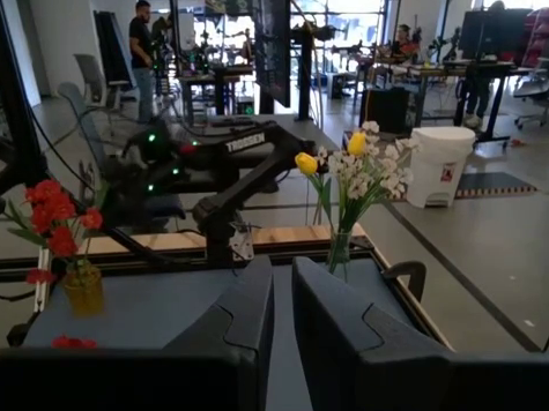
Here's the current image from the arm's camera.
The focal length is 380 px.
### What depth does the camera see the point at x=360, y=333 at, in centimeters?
6.4cm.

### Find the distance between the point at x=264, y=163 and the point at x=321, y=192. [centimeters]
17.1cm.

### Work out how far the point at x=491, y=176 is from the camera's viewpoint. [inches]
150.2in.

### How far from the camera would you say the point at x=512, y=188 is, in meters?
3.563m.

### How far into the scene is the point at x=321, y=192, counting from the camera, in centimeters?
72.8cm.

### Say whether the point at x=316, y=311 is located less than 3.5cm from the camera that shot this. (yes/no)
No.

